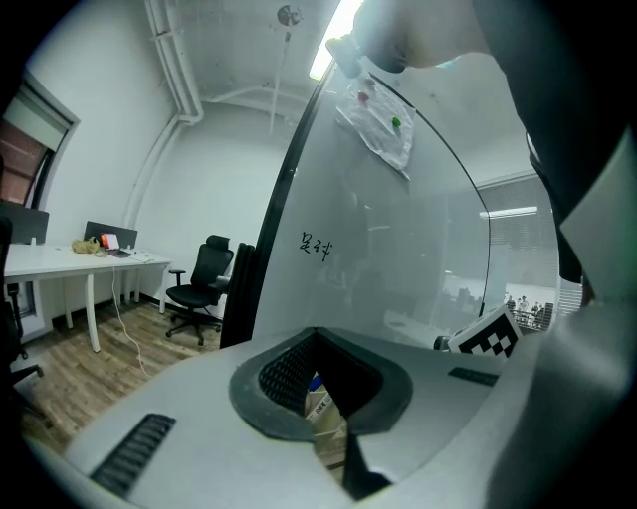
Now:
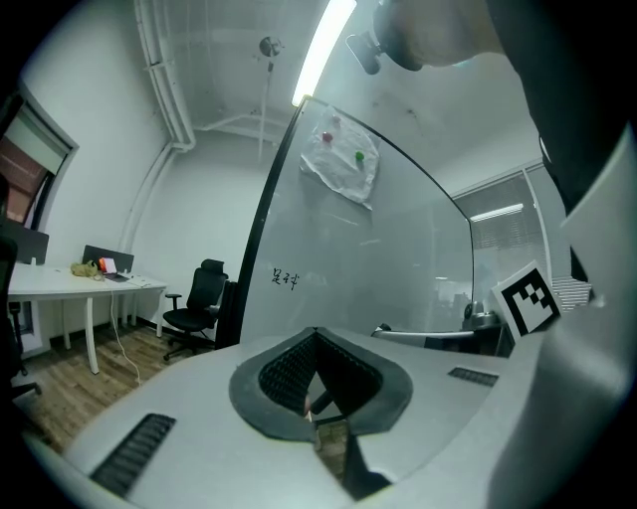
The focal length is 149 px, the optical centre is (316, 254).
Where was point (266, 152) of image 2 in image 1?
[278, 126]
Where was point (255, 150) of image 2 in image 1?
[266, 124]
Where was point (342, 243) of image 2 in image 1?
[381, 211]
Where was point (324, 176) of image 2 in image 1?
[362, 134]
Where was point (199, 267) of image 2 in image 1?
[204, 243]
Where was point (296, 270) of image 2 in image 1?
[328, 238]
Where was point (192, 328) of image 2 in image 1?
[196, 305]
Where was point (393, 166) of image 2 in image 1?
[426, 142]
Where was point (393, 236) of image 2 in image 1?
[428, 213]
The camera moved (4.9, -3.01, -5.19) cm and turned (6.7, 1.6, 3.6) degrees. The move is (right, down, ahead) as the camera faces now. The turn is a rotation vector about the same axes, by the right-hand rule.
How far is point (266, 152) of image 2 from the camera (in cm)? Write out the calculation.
In image 1: (278, 126)
Lens distortion: too large to triangulate
Depth ≈ 222.7 cm
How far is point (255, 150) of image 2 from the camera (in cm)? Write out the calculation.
In image 1: (266, 124)
Lens distortion: too large to triangulate
Depth ≈ 216.1 cm
